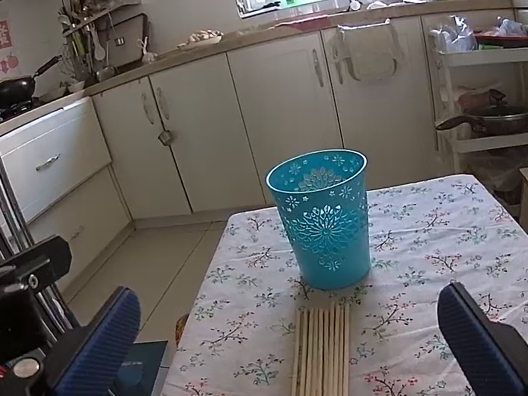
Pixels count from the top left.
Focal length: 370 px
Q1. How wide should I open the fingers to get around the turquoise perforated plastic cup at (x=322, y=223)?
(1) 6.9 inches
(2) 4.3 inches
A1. (2)

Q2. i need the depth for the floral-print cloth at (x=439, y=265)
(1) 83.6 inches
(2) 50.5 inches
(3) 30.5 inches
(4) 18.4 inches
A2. (4)

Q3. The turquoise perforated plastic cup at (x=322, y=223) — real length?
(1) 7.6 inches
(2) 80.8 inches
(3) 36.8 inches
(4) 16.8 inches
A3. (1)

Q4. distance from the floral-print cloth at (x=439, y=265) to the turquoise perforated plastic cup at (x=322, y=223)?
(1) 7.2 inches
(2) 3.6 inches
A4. (1)

